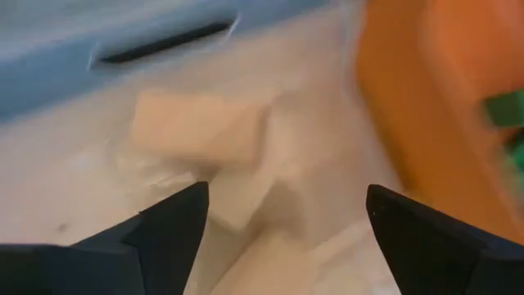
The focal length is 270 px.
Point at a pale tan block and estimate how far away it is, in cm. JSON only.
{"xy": [273, 270], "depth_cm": 14.0}
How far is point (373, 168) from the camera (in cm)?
18.2
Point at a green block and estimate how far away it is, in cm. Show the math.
Pixel: (504, 106)
Edges: (503, 94), (503, 126)
Size in pixels = 126 - 94 = 32 px
Real size: about 2.2 cm
Distance from the camera = focal length * real size / size in pixels = 270 * 2.2 / 32 = 18.6 cm
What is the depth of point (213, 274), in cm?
15.4
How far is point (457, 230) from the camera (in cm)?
6.7
